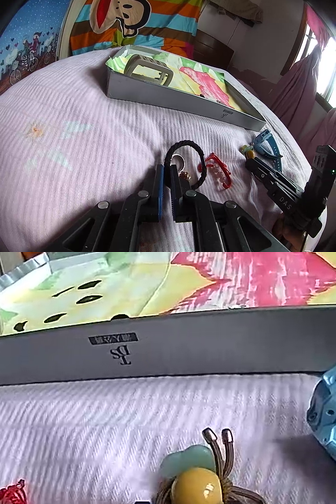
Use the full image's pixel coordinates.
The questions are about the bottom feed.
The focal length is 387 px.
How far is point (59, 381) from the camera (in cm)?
20.0
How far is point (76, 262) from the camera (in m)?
0.40
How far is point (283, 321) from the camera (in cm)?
15.4
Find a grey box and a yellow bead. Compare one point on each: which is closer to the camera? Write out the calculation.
Grey box: pixel (179, 363), depth ≈ 18.0 cm
Yellow bead: pixel (196, 489), depth ≈ 12.1 cm
Comparison: 12.1 < 18.0
Answer: yellow bead
